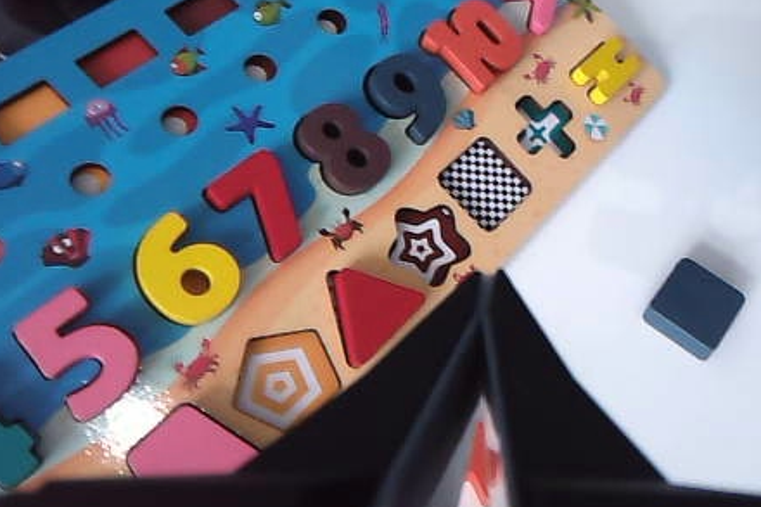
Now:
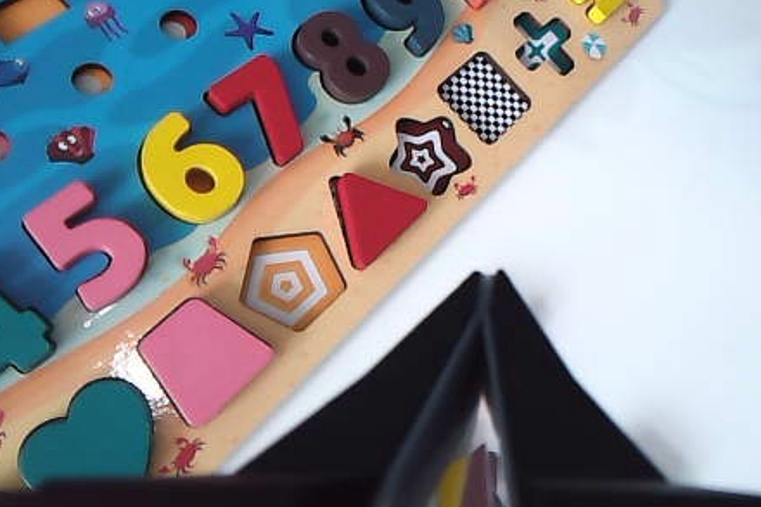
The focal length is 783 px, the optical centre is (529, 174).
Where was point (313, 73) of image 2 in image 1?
[313, 166]
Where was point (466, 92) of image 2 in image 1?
[466, 178]
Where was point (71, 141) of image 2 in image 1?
[66, 243]
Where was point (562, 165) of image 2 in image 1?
[564, 252]
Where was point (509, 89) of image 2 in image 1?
[510, 173]
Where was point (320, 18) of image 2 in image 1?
[322, 109]
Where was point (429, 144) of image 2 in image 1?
[429, 233]
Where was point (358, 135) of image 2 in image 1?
[357, 227]
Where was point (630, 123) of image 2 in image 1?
[633, 207]
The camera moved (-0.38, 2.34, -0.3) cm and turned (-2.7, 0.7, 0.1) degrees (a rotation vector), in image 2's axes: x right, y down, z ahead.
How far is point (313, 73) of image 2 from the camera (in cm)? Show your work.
Same point in image 1: (313, 166)
Lens distortion: small
Without the rotation = (313, 166) rotated by (2.7, -0.7, -0.1) degrees = (302, 129)
Disparity in y = 129 - 73 = 56 px
Pixels from centre = 129 - 174 = -45 px
Depth = (focal length * move down - pixels from centre * move ahead) / disparity = (783 * 2.34 - (-45) * (-0.3)) / 56 = (1832.22 - 13.5) / 56 = 1818.72 / 56 = 32.5 cm
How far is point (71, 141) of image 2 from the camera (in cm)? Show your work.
Same point in image 1: (66, 243)
Lens distortion: small
Without the rotation = (66, 243) rotated by (2.7, -0.7, -0.1) degrees = (55, 207)
Disparity in y = 207 - 141 = 66 px
Pixels from centre = 207 - 174 = 33 px
Depth = (focal length * move down - pixels from centre * move ahead) / disparity = (783 * 2.34 - 33 * (-0.3)) / 66 = (1832.22 - (-9.9)) / 66 = 1842.12 / 66 = 27.9 cm
